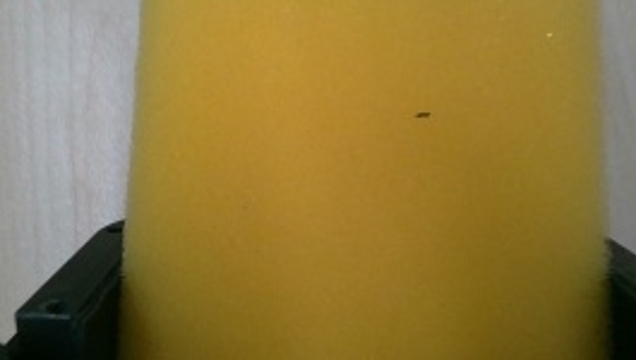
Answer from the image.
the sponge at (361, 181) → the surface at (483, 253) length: 1.7 centimeters
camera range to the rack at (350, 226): not in view
